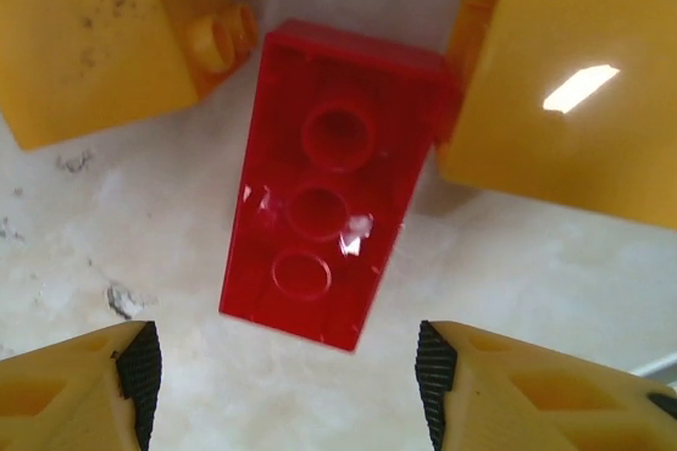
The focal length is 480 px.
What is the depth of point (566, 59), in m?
0.063
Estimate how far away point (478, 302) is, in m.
0.120
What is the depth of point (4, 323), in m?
0.161
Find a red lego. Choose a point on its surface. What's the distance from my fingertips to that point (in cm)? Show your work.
Where the fingertips would meet: pixel (290, 344), depth ~ 9.3 cm
Red lego: pixel (350, 106), depth ~ 8.0 cm
Forward = object depth - fingertip depth = 8.0 - 9.3 = -1.3 cm
Right of the fingertips ~ 1.0 cm
Down from the fingertips ~ -4.5 cm
Total distance = sqrt(forward**2 + right**2 + down**2) = sqrt((-1.3)**2 + 1.0**2 + (-4.5)**2) = 4.8 cm
